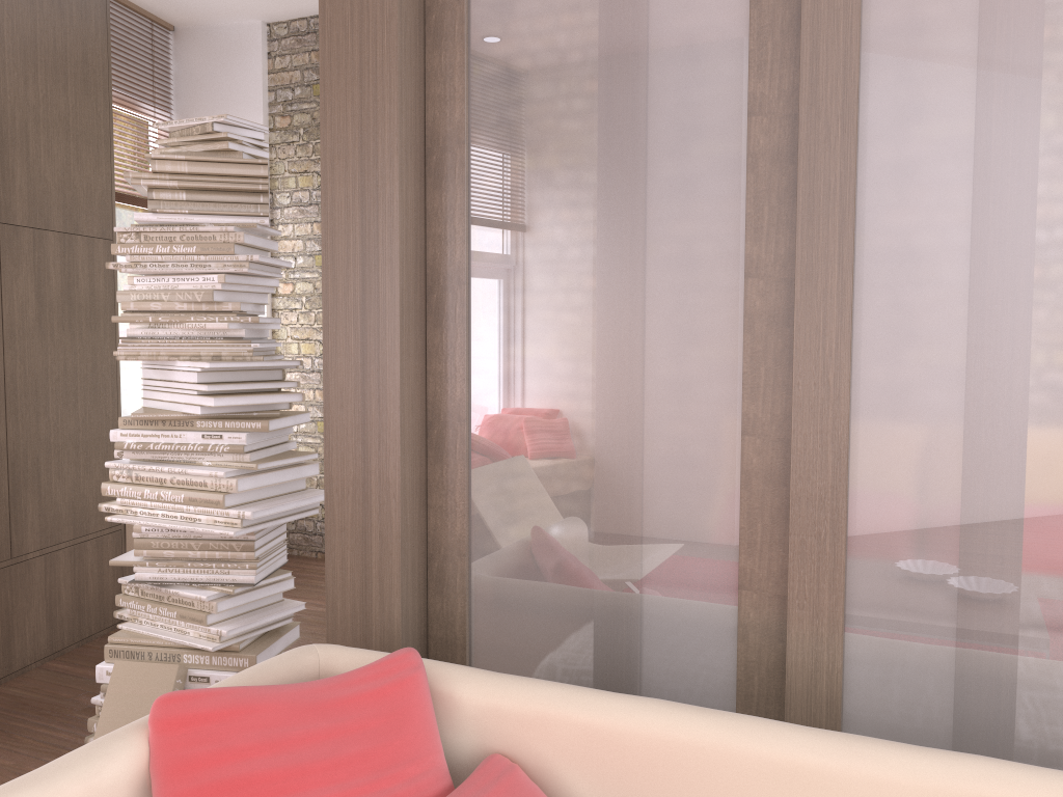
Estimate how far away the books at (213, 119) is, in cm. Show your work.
Opposite edges: (160, 125), (268, 125)
Actual size ≈ 35.5 cm
Size in the image = 268 - 160 = 108 px
Focal length ≈ 920 px
Depth = focal length * actual size / size in the image = 920 * 35.5 / 108 = 302.4 cm
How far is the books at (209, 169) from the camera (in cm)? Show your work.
Opposite edges: (150, 165), (268, 170)
Actual size ≈ 39.1 cm
Size in the image = sqrt((268 - 150)^2 + (170 - 165)^2) = 118 px
Depth = focal length * actual size / size in the image = 920 * 39.1 / 118 = 304.8 cm
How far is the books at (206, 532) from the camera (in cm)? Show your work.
Opposite edges: (133, 528), (264, 531)
Actual size ≈ 43.9 cm
Size in the image = sqrt((264 - 133)^2 + (531 - 528)^2) = 131 px
Depth = focal length * actual size / size in the image = 920 * 43.9 / 131 = 308.3 cm
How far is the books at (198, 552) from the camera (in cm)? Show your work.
Opposite edges: (132, 550), (285, 538)
Actual size ≈ 51.3 cm
Size in the image = sqrt((285 - 132)^2 + (550 - 538)^2) = 153 px
Depth = focal length * actual size / size in the image = 920 * 51.3 / 153 = 308.5 cm
